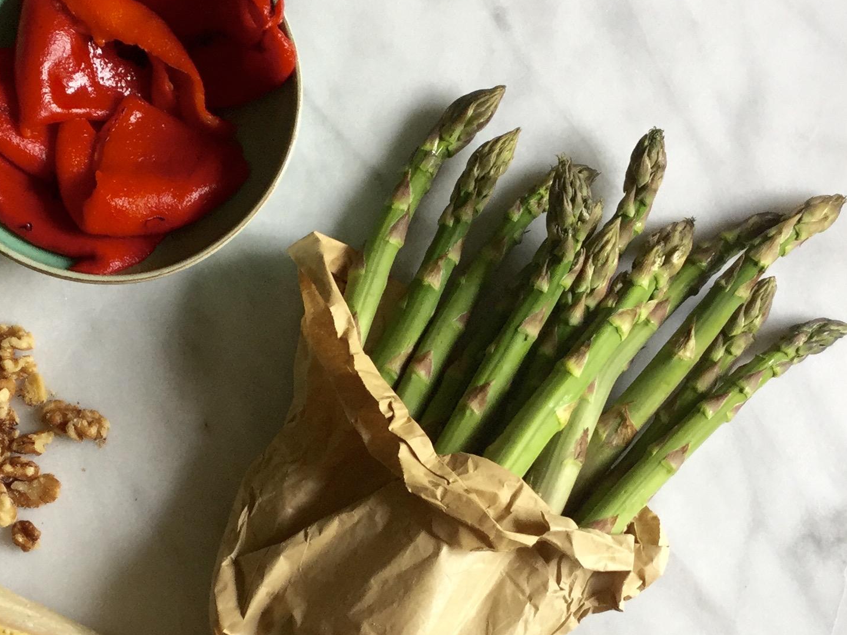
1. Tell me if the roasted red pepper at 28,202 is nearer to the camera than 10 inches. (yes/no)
No.
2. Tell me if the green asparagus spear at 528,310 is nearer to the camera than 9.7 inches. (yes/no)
No.
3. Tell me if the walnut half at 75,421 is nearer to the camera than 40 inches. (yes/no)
Yes.
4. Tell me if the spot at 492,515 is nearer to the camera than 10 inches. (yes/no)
No.
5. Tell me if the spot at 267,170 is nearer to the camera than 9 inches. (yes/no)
No.
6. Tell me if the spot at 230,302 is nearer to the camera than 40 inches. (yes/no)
Yes.
